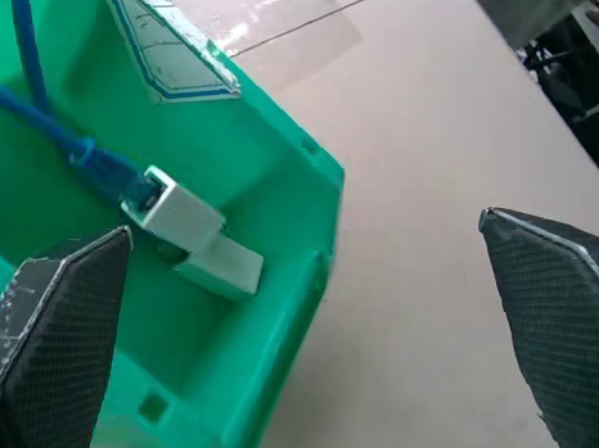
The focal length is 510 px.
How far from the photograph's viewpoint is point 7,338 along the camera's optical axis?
60mm

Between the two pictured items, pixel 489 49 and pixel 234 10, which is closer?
pixel 234 10

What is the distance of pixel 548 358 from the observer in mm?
83

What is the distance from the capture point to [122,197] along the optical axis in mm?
186

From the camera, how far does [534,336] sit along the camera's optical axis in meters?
0.087

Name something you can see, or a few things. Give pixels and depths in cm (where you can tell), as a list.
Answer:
- white coupler (187, 230): 20.3 cm
- blue cable (52, 125)

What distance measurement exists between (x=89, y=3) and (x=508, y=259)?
0.544 ft

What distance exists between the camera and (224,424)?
161mm

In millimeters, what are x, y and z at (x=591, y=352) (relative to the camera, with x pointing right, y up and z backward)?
(40, -18, -72)

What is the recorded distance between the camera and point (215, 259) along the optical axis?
0.217 m

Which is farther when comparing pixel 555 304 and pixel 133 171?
pixel 133 171

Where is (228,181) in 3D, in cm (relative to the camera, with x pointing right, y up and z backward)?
(-3.0, 1.8, -21.0)

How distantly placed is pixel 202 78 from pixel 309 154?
4.9 centimetres

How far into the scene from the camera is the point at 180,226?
0.200 meters

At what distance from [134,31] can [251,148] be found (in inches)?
2.39

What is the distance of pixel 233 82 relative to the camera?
183 mm

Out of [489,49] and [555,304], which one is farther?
[489,49]

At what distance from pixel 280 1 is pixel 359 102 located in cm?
9.1
